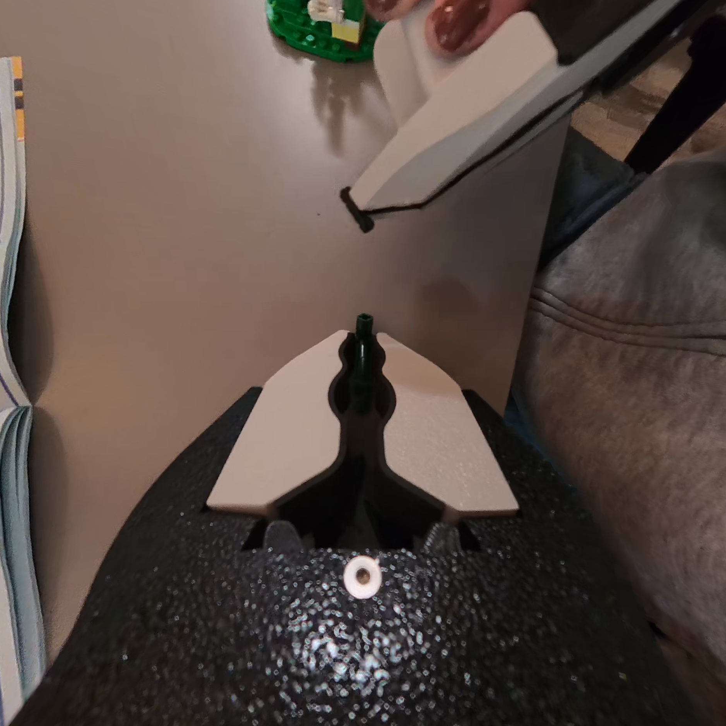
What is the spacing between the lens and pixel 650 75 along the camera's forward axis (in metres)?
1.29

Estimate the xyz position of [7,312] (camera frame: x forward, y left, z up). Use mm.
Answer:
(132, 152, 22)

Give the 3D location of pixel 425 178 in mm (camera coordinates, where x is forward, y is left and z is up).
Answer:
(89, -18, 53)

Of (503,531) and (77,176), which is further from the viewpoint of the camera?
(77,176)

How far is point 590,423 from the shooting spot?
0.563 ft

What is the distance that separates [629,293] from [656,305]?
0.02 m

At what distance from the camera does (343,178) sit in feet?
0.56

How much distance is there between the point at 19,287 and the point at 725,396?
304 mm

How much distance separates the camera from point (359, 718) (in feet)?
0.12

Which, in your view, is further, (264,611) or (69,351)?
(69,351)

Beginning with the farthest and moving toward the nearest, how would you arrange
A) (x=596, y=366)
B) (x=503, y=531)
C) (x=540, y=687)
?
(x=596, y=366)
(x=503, y=531)
(x=540, y=687)

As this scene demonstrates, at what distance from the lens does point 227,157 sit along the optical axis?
16.5 centimetres

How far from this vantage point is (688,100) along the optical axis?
1.105 feet

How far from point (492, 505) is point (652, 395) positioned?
0.14 metres

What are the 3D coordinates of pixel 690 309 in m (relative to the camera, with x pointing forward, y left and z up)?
(0.154, -0.160, 0.026)

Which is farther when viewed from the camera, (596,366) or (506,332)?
(596,366)

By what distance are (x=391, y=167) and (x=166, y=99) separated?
0.17 metres

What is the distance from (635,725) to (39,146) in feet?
0.89

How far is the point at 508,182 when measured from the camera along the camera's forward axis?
0.18 m

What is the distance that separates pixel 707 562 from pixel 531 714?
13.7cm

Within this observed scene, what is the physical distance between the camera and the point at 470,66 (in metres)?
0.07

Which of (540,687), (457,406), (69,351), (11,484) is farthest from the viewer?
(69,351)

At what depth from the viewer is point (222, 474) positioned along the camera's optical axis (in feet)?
0.23
